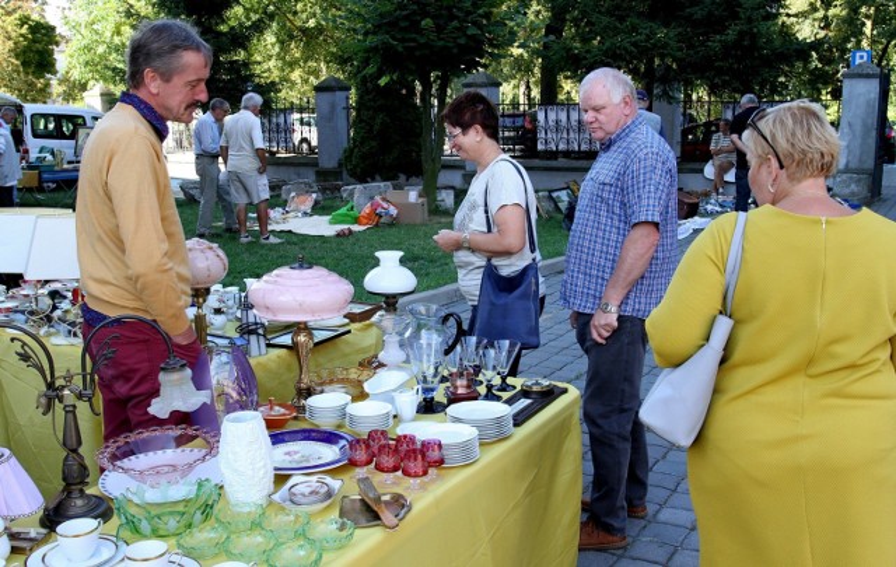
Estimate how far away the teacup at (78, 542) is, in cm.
172.4
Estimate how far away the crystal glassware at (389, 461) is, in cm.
227.3
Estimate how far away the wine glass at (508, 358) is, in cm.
305.3
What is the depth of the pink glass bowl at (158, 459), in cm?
225.6
